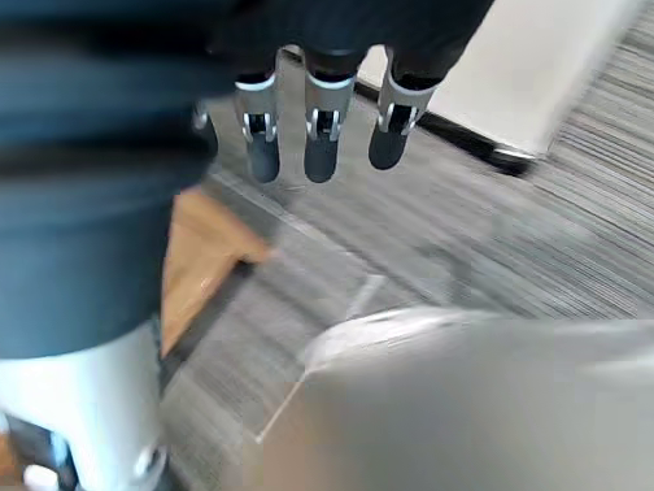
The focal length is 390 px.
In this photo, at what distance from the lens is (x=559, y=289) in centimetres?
63.5

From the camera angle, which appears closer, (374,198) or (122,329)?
(122,329)

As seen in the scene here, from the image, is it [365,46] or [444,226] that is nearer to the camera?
[365,46]

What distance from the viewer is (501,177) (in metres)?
0.696

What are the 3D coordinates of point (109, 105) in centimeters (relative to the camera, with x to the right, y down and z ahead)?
(-2.7, -1.7, 4.7)

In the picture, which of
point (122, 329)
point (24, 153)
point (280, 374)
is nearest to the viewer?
point (24, 153)

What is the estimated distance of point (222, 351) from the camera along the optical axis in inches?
28.57

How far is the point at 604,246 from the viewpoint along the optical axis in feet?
2.095

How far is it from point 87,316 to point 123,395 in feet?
0.077

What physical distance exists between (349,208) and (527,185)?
29.6 cm

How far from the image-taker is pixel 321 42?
68 mm

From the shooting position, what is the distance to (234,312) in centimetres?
73.9

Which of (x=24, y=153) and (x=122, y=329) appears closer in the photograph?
(x=24, y=153)

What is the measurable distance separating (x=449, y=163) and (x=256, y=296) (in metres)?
0.427

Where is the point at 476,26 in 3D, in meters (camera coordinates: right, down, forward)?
(0.027, -0.040, 0.077)

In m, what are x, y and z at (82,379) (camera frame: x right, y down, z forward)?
(-0.047, 0.026, 0.070)

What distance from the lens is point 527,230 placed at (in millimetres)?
671

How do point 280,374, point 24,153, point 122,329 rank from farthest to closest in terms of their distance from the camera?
point 280,374, point 122,329, point 24,153

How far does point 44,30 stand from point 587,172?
77.6cm

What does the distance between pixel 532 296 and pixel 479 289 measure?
77 millimetres

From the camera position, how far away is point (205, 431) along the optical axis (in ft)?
2.266

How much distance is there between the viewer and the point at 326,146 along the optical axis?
6.88 inches

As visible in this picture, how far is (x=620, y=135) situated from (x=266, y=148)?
713mm
